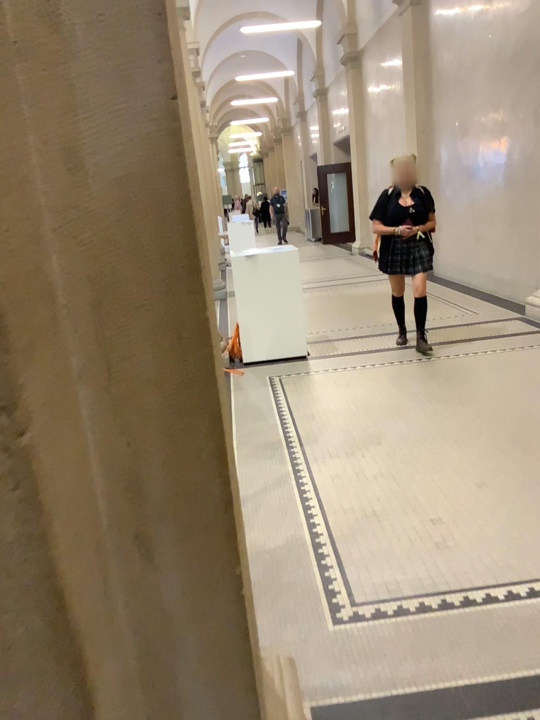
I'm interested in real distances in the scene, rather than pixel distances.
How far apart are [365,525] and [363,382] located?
6.71 feet

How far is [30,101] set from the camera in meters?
0.72

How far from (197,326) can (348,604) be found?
1.70 m

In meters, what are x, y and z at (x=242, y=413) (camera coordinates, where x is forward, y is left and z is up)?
(4.18, 0.20, -0.39)

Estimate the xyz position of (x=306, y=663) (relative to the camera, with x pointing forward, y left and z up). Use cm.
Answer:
(190, -11, -98)

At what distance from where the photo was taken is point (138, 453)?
847mm

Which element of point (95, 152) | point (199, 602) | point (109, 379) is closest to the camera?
point (95, 152)

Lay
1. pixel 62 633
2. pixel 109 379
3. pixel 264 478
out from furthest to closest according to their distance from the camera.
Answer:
pixel 264 478 > pixel 109 379 > pixel 62 633

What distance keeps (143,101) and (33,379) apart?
364 mm

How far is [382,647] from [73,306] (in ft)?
5.47

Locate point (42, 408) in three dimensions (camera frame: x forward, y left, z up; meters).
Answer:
(0.67, 0.26, -0.06)

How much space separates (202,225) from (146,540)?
1.53 feet

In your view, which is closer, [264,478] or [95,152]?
[95,152]

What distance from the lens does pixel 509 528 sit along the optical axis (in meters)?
2.51

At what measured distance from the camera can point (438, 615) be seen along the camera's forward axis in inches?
81.5

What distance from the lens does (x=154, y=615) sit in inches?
36.3

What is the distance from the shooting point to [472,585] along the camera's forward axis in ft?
7.20

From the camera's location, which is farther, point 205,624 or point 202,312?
point 205,624

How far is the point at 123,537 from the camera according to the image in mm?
881

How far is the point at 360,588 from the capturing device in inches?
88.4

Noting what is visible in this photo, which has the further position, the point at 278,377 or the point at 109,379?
the point at 278,377

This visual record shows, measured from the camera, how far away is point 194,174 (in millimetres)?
792

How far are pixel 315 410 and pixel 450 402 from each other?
91cm
